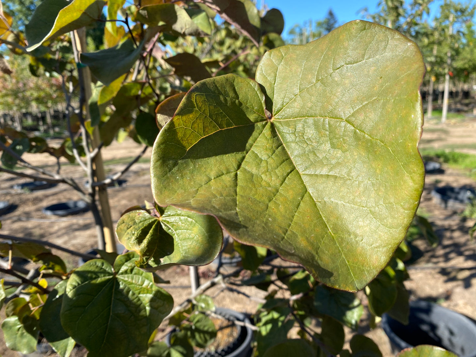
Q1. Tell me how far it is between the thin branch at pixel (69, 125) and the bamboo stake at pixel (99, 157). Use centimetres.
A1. 11.7

